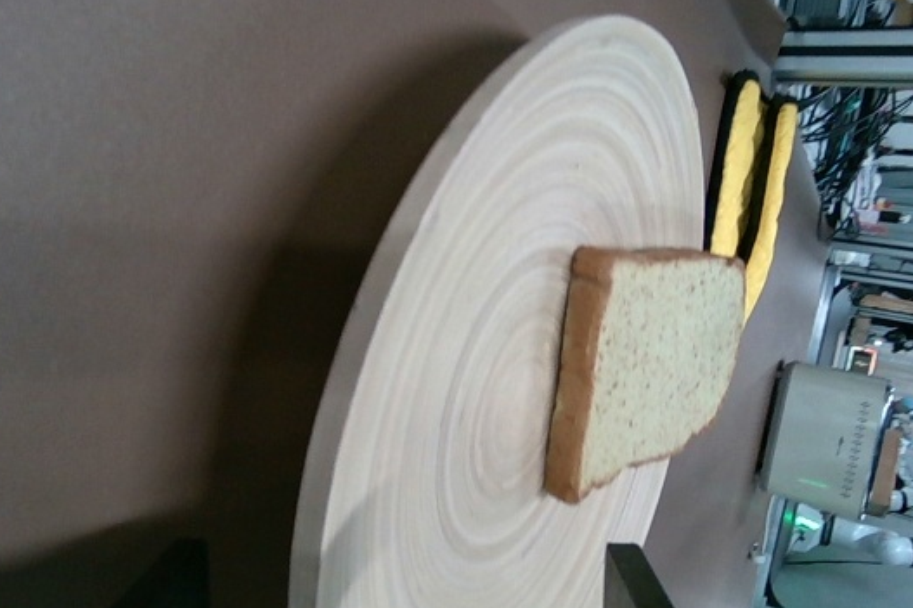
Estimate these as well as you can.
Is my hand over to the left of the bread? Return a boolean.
true
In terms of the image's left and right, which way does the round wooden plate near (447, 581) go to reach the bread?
right
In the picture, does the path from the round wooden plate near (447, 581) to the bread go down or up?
up
